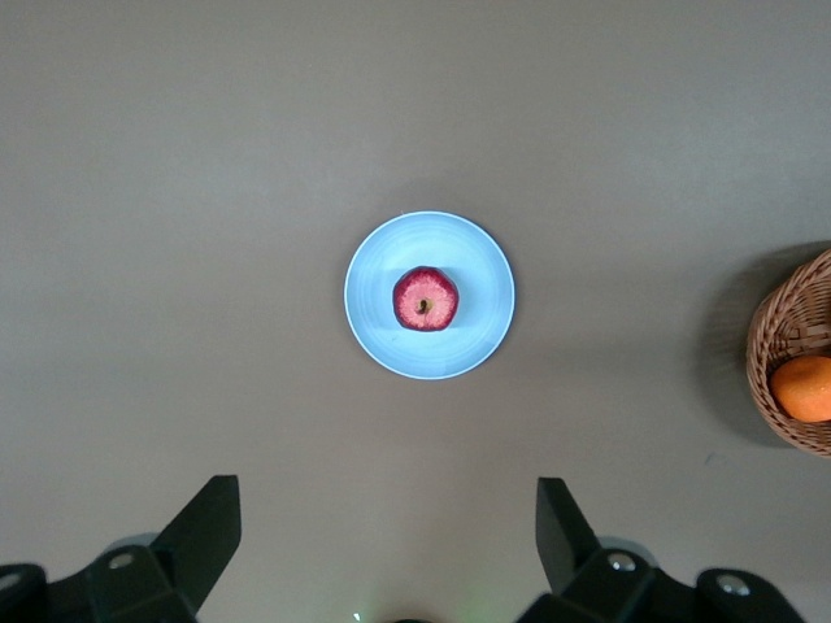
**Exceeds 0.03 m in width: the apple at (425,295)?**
yes

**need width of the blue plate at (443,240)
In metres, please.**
0.20 m

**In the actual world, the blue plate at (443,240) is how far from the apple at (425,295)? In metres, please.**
0.10 m

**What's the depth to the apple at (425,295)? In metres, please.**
0.53 m

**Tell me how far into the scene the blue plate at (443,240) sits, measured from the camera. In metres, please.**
0.60 m

